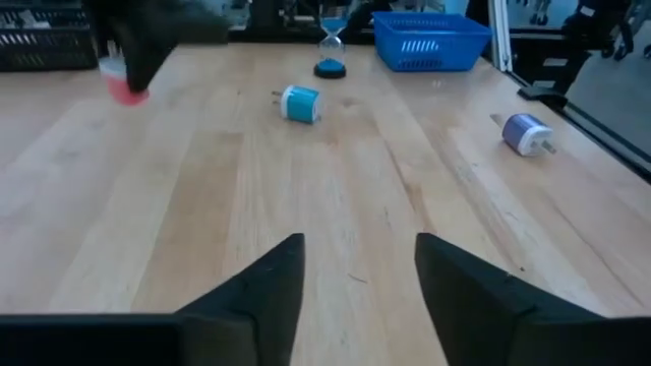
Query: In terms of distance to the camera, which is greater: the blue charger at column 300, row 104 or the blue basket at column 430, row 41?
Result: The blue basket
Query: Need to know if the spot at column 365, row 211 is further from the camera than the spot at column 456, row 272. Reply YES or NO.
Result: YES
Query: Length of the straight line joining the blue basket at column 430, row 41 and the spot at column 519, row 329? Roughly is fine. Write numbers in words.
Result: Four hundred sixty-three millimetres
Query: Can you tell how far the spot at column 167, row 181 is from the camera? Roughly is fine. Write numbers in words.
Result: Two hundred sixty-eight millimetres
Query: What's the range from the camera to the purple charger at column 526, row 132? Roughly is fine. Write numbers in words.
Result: Three hundred eleven millimetres
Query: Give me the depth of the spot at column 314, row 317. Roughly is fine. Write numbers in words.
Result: One hundred eighty-five millimetres
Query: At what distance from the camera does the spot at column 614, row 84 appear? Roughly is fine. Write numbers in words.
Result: Two thousand five hundred fifty-four millimetres
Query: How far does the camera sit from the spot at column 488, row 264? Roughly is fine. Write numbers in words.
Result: Eighty-one millimetres
